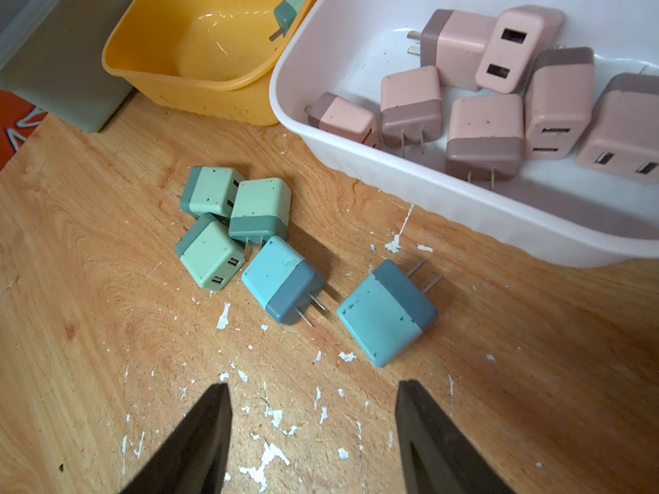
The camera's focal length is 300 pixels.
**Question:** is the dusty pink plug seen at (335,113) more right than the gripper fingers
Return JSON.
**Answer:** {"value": true}

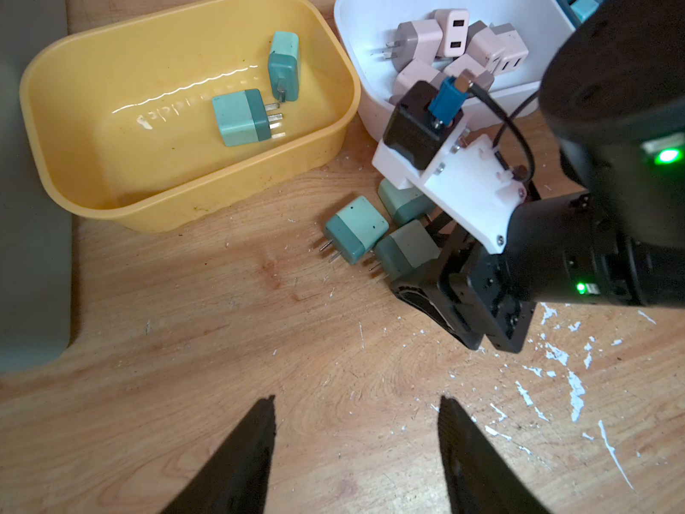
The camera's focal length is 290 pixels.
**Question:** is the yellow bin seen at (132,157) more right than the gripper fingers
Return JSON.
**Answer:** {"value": false}

